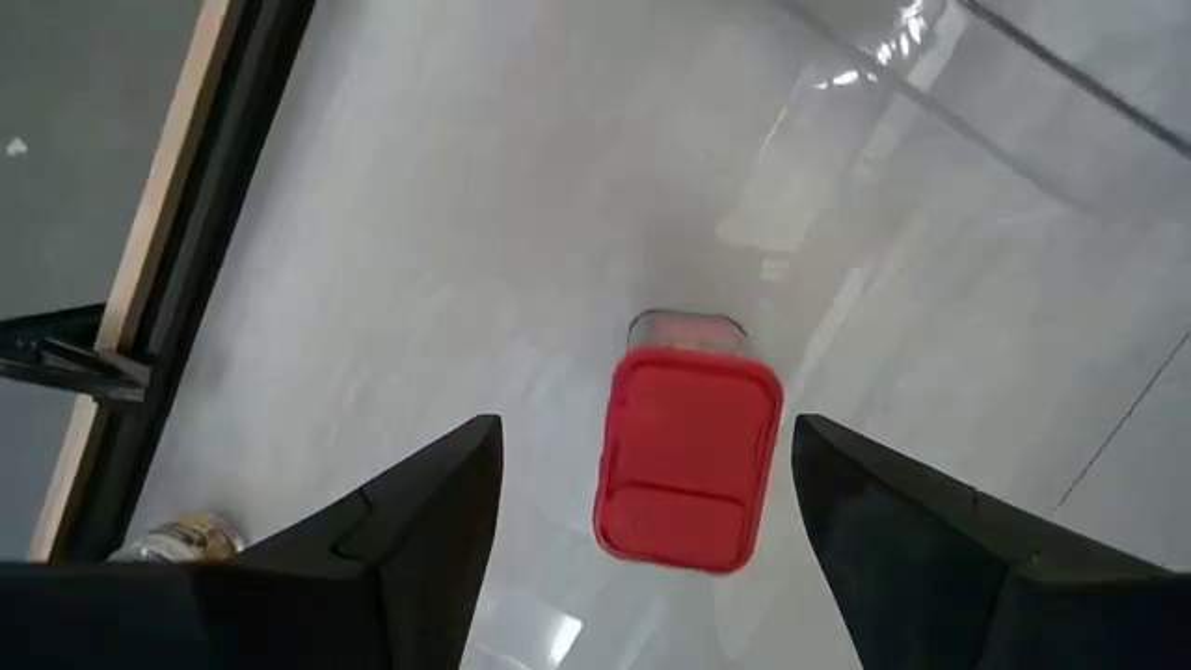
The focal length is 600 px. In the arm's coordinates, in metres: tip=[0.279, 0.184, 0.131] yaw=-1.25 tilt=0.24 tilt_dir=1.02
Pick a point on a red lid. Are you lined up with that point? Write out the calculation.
Red lid: at (689, 456)
Going straight down, the gripper lands at: (669, 378)
Error right in the picture ≈ 0.006 m
Error up in the picture ≈ -0.022 m
Picture right, in the arm's axes = (cos(yaw), sin(yaw)) = (cos(-1.25), sin(-1.25)) = (0.315, -0.949)
Picture up, in the arm's axes = (-sin(yaw), cos(yaw)) = (0.949, 0.315)
Move = error right × picture right + error up × picture up = 0.006 × (0.315, -0.949) + (-0.022) × (0.949, 0.315) = (-0.019, -0.013) m
Target = tip + move = (0.279, 0.184) + (-0.019, -0.013) = (0.260, 0.171) m
Distance to move = √((-0.019)² + (-0.013)²) = 0.023 m
Lined up (within 0.02 m)? 0.023 ≥ 0.02, so no
